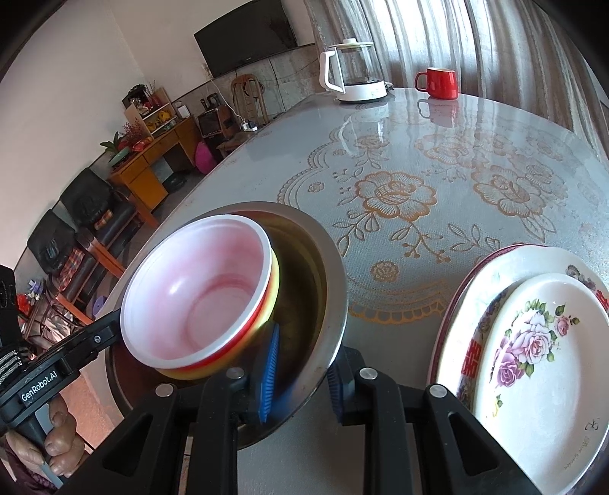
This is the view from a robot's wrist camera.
What's the depth of the spot at <463, 292> in this frame? Tell me briefly. Its depth is about 10.5 centimeters.
What's the depth of the spot at <149, 232> in this frame? Tell me briefly. Its depth is about 205.0 centimeters.
What's the depth of the spot at <195, 184> in this frame? Tell me briefly. Its depth is about 232.1 centimeters.
